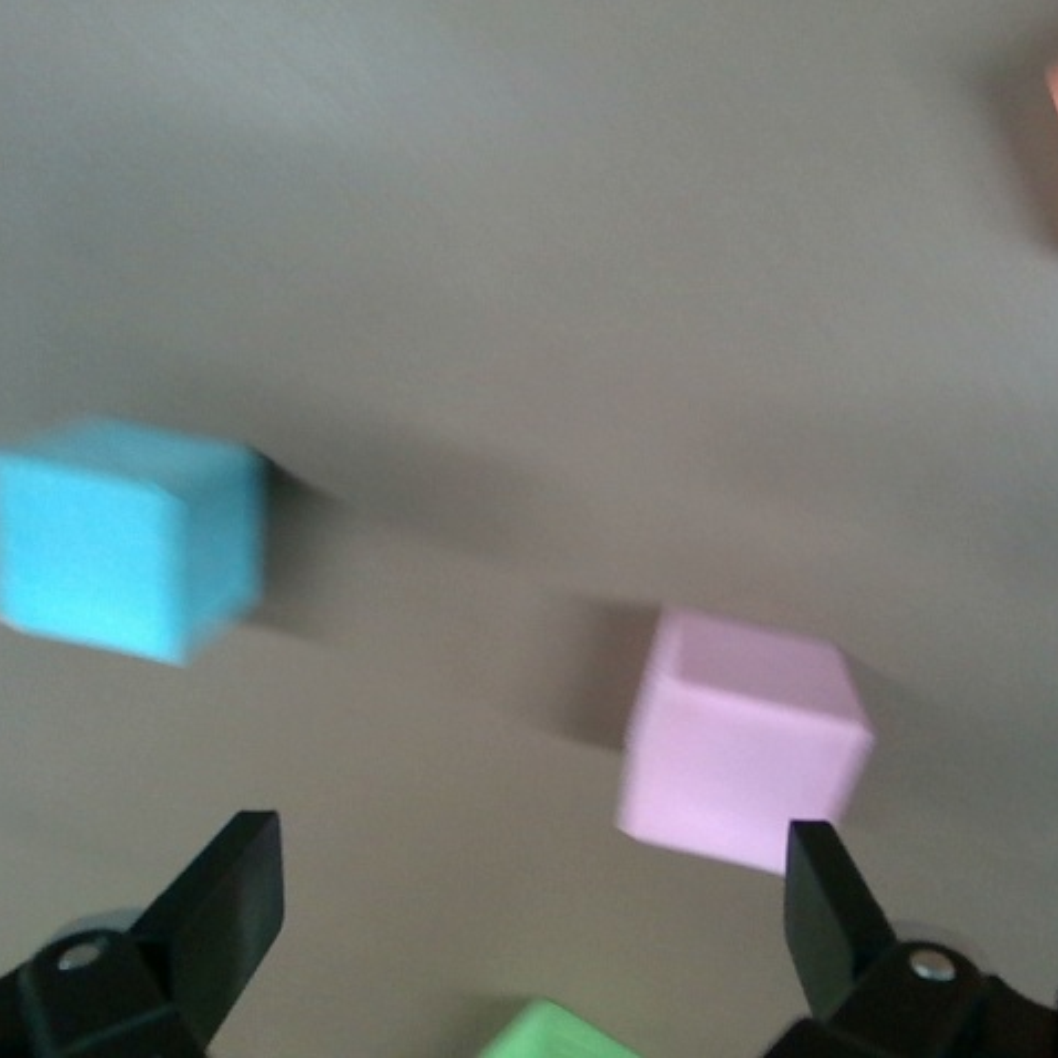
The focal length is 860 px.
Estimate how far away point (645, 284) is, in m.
0.284
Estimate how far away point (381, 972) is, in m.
0.385
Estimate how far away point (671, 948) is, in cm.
36.5
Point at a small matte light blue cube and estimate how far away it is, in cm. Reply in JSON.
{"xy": [122, 527], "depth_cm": 26.3}
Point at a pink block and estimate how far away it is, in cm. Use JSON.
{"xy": [751, 735], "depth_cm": 26.0}
